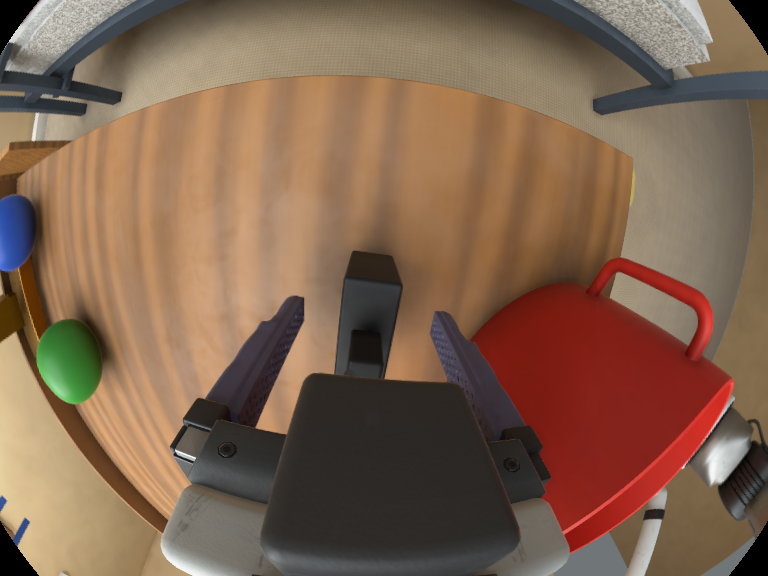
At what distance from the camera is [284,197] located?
0.576 ft

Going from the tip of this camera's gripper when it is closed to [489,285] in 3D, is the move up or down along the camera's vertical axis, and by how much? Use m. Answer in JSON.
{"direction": "up", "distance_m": 0.020}

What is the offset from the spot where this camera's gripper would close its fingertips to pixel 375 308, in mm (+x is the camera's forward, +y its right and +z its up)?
(-31, 5, 7)

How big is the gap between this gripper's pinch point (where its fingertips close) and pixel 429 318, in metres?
0.07

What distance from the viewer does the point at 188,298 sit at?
197mm

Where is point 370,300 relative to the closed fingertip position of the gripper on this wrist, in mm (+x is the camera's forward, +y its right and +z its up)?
(-32, 3, 11)

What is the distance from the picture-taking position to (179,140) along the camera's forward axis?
151 mm

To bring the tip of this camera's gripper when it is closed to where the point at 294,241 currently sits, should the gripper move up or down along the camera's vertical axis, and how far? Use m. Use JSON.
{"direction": "up", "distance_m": 0.051}

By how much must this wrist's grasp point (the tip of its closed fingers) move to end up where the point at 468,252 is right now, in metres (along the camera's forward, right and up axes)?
(0.029, 0.073, 0.044)

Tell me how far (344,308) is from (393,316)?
0.083 feet

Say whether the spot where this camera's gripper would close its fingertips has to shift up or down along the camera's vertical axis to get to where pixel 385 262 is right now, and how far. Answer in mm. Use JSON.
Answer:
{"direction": "up", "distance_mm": 34}

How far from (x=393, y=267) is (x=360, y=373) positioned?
2.77 inches

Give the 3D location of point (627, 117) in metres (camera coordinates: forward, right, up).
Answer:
(0.751, 1.202, 0.841)

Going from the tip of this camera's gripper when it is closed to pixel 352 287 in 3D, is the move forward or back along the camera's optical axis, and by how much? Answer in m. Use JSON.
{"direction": "back", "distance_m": 0.035}

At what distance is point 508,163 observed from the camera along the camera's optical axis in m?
0.17

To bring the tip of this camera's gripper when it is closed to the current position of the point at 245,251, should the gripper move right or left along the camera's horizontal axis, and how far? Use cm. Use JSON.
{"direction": "left", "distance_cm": 9.6}

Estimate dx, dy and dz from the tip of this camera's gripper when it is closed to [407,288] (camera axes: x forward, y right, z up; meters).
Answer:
(0.036, 0.027, 0.017)

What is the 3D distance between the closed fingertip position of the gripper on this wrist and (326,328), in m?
0.06

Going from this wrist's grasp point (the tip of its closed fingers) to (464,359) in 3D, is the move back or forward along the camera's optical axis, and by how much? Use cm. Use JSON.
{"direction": "back", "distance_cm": 5.0}
